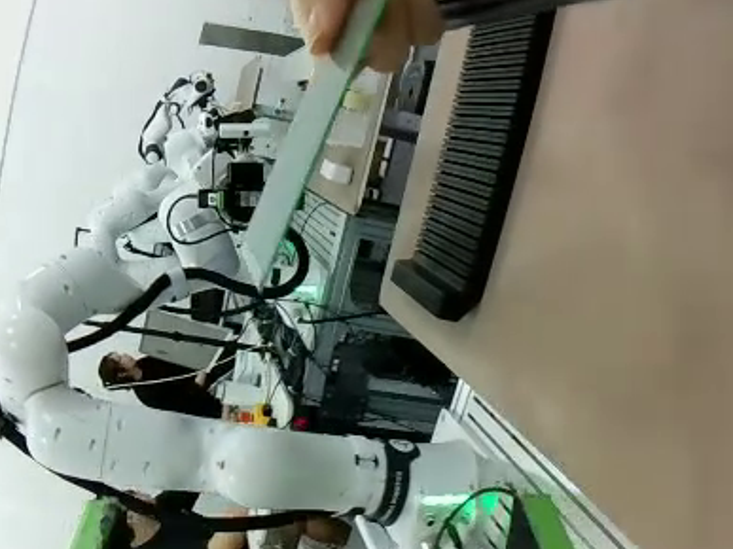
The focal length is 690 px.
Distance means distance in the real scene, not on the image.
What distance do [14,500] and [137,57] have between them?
10.554 ft

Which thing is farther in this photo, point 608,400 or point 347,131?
point 347,131

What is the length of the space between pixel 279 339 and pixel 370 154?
812mm

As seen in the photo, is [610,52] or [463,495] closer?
[610,52]

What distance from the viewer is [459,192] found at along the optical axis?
83.2cm

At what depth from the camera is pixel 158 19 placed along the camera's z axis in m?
4.593

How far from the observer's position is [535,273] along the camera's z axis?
682 mm

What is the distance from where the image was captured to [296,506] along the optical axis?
34.70 inches

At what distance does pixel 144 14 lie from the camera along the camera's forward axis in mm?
4546

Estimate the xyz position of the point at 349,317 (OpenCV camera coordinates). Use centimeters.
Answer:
(-4.9, 12.6, 200.8)

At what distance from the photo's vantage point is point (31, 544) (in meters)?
3.395

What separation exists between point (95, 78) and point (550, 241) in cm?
467.2

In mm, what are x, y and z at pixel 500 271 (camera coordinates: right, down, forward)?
(150, -4, 749)

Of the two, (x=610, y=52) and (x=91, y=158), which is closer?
(x=610, y=52)

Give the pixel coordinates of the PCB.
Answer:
[322, 105]

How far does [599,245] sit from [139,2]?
4748 mm

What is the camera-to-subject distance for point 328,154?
2107 mm

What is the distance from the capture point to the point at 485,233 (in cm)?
76.6
